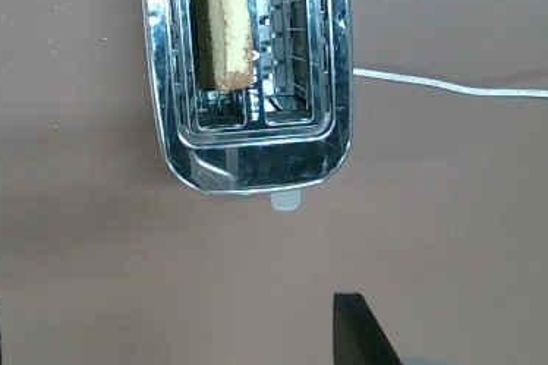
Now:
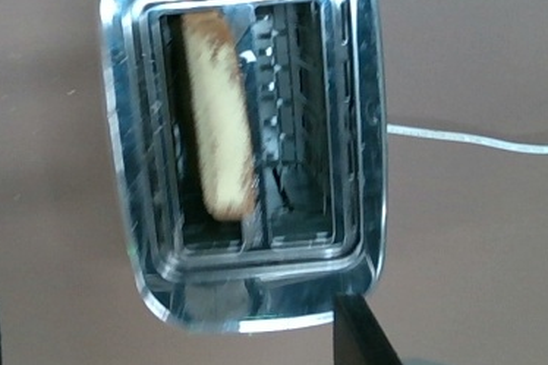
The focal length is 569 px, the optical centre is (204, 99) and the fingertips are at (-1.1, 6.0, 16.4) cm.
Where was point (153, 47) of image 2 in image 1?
out of view
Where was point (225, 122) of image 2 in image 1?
[233, 7]
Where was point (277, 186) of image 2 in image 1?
[271, 101]
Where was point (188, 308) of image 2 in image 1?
[203, 172]
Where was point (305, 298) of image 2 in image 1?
[290, 166]
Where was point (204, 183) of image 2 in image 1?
[216, 66]
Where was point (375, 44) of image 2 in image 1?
out of view
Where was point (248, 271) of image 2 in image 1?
[248, 140]
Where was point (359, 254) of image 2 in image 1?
[332, 129]
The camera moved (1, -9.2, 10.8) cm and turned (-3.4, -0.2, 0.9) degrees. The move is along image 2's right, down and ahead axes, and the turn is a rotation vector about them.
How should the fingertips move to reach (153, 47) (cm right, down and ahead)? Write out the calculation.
Same point in image 1: out of view, so can't triangulate
Estimated depth ≈ 30.6 cm
Right of the camera = (x - centre x) · depth / focal length = (153 - 204) · 30.6 / 569 = -2.7 cm
Down from the camera = (y - centre y) · depth / focal length = (47 - 99) · 30.6 / 569 = -2.8 cm
From the fingertips = (right, down, depth) - fingertips = (-2.7, -2.8, 30.6) - (-1.1, 6.0, 16.4) = (-1.6, -8.8, 14.2) cm
If I closed now, would that point be between the fingertips? no
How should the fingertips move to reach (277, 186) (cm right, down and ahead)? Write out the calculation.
Same point in image 1: (271, 101)
Lens distortion: small
Corrected for the turn = (271, 101) rotated by (3.4, 0.2, -0.9) degrees = (273, 66)
Parallax in y = 66 - 186 = -120 px
Pixels from centre = 66 - 99 = -33 px
Depth = (focal length · move down - pixels from centre · move ahead) / parallax = (569 · (-9.2) - (-33) · 10.8) / (-120) = (-5234.8 - (-356.4)) / (-120) = -4878.4 / (-120) = 40.7 cm
Right of the camera = (x - centre x) · depth / focal length = (277 - 204) · 40.7 / 569 = 5.2 cm
Down from the camera = (y - centre y) · depth / focal length = (186 - 99) · 40.7 / 569 = 6.2 cm
From the fingertips = (right, down, depth) - fingertips = (5.2, 6.2, 40.7) - (-1.1, 6.0, 16.4) = (6.3, 0.2, 24.3) cm
If I closed now, would that point be between the fingertips? no
